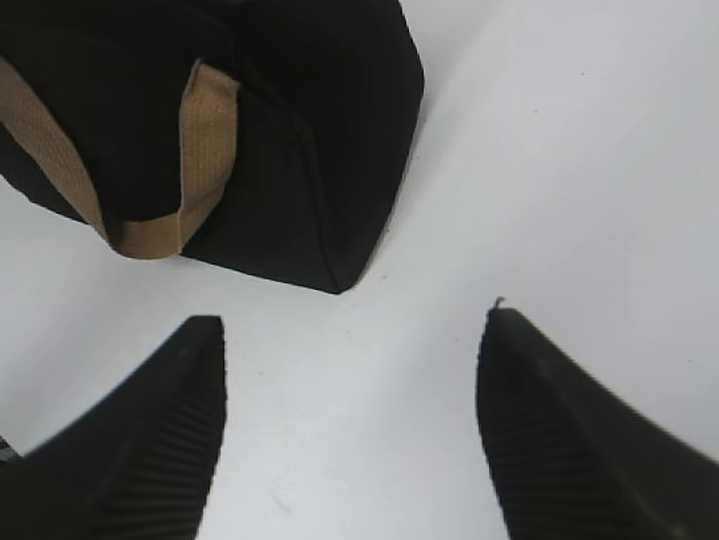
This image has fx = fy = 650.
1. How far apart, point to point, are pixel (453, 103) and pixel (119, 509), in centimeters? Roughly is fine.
Approx. 41 centimeters
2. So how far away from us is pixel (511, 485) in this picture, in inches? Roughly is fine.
Approx. 4 inches
